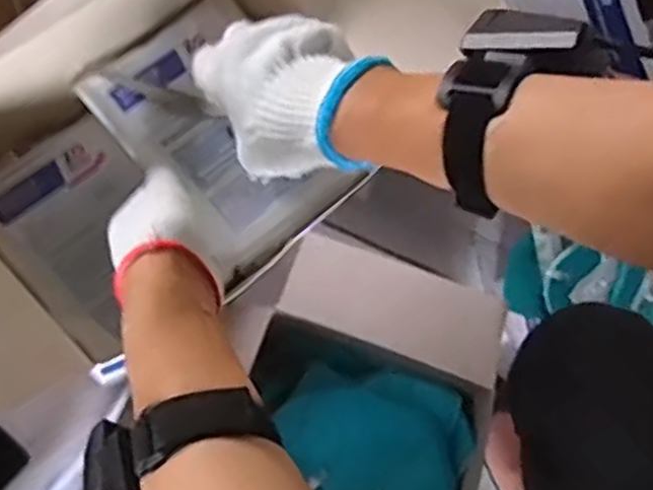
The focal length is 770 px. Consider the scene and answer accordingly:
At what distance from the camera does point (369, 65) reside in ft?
1.400

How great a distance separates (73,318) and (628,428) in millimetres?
388

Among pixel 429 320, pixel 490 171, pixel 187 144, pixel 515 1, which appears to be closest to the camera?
pixel 490 171

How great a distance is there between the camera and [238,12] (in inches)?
23.82

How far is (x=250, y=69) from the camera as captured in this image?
17.53 inches

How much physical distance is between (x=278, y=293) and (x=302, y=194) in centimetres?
14.0

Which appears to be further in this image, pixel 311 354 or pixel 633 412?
pixel 311 354

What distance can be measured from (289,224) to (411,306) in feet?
0.526

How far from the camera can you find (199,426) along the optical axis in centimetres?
32.7

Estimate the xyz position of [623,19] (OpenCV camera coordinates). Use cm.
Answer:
(30.3, -23.0, 81.3)

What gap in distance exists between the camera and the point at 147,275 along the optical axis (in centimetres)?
38.9

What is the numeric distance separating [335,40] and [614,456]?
0.316 m

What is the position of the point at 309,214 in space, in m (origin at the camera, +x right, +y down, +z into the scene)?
(-0.012, -0.021, 0.544)

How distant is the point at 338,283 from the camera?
2.133ft

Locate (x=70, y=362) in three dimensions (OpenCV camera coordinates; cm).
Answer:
(-14.8, 6.8, 43.7)

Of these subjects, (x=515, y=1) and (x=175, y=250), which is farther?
(x=515, y=1)

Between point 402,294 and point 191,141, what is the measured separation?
223 millimetres

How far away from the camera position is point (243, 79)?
44.7 cm

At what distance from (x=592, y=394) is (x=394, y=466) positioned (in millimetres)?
205

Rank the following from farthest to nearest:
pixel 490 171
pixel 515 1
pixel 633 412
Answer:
1. pixel 515 1
2. pixel 633 412
3. pixel 490 171

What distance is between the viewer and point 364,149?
0.408 m

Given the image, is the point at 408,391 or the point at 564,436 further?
the point at 408,391

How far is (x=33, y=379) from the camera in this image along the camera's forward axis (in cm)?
41.9
